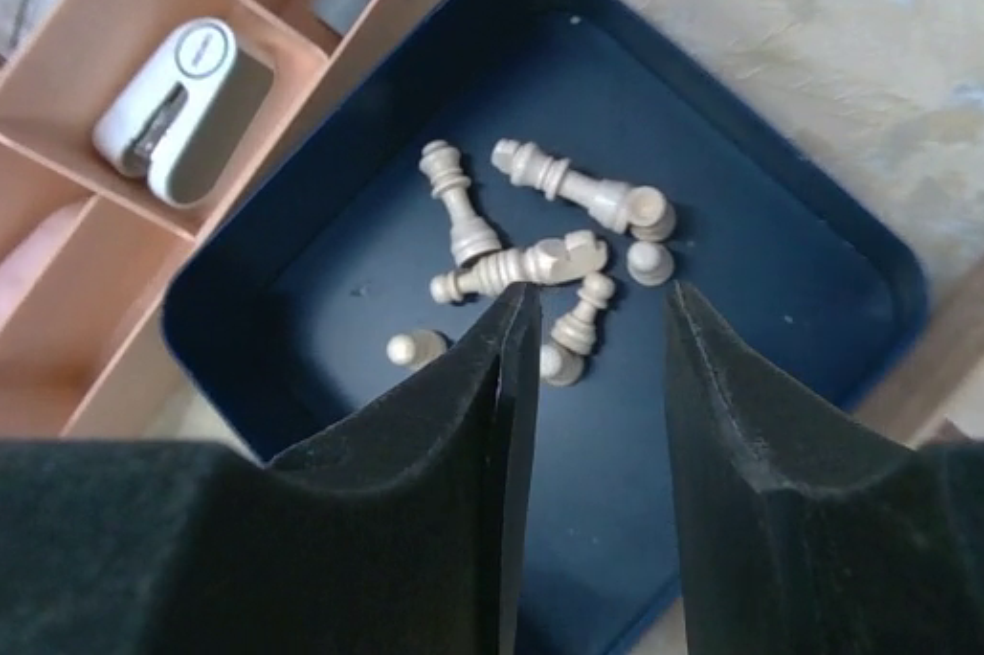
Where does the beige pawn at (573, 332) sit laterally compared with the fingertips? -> Left: 1.1 centimetres.
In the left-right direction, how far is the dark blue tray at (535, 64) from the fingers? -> Left: 2.7 centimetres.
